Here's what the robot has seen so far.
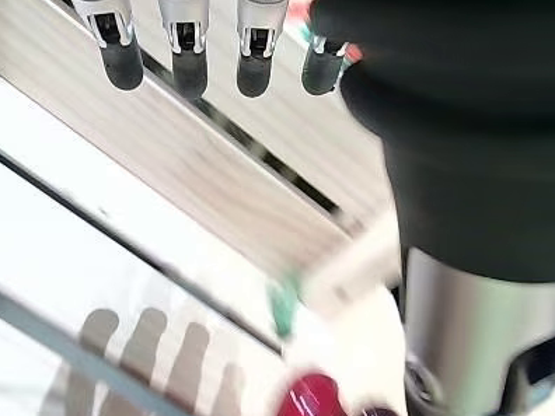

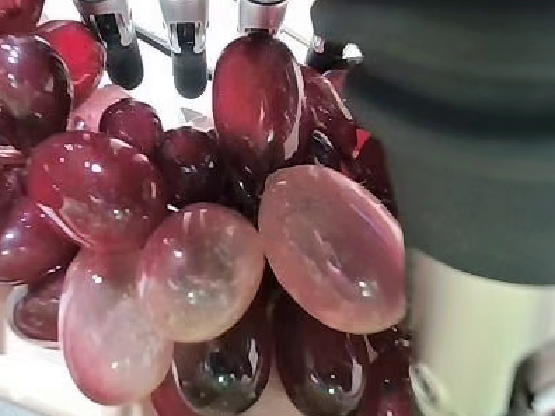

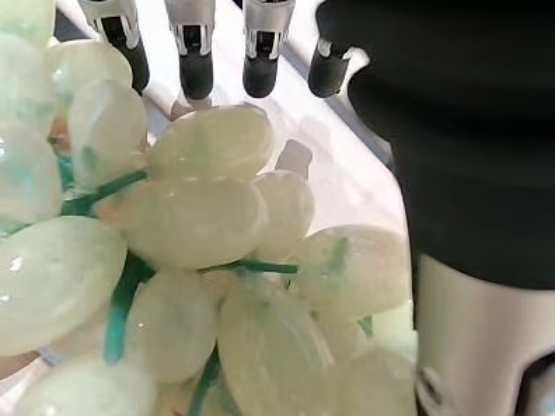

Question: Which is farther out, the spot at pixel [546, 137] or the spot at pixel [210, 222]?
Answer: The spot at pixel [210, 222] sits farther back.

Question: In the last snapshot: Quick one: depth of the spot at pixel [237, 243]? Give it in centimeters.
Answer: Depth: 10.1 cm.

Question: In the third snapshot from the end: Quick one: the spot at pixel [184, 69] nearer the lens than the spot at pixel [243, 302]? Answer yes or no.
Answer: yes

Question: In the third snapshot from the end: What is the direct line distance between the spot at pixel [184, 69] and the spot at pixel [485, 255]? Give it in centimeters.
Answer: It comes to 13.6 cm.

